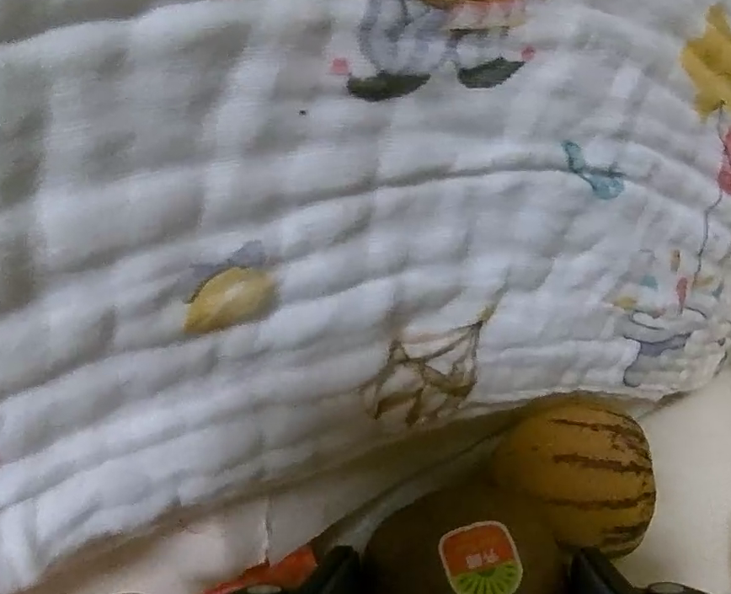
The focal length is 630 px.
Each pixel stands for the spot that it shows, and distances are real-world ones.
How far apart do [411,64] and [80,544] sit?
10.1 centimetres

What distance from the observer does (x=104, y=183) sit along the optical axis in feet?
0.276

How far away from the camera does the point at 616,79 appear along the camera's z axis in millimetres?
122

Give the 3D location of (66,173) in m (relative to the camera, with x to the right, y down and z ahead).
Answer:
(-0.042, -0.019, 0.080)

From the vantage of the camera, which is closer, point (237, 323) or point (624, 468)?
point (237, 323)

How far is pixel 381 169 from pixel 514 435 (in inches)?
4.32

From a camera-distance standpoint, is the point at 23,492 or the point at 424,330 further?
the point at 424,330

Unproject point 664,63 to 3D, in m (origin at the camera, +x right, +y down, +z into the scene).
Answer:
(0.065, -0.056, 0.124)

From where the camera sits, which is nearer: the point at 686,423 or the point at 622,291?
the point at 622,291

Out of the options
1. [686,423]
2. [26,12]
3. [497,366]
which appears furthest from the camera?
[686,423]

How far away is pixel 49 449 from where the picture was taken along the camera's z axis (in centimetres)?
9.2

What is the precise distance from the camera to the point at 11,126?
0.240ft

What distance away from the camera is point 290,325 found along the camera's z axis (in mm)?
111

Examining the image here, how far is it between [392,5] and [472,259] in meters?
0.055

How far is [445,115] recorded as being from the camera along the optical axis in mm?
109

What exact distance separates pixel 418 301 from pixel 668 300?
8.2 centimetres

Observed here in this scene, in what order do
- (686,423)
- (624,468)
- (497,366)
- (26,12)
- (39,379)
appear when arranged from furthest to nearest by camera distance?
(686,423) > (624,468) > (497,366) > (39,379) > (26,12)

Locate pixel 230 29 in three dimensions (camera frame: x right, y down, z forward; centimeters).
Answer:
(-2.1, -4.0, 8.5)

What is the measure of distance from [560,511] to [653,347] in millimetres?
55

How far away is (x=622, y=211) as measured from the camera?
0.455 ft

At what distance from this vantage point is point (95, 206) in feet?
0.278

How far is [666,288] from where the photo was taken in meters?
0.158

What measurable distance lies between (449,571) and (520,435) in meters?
0.061
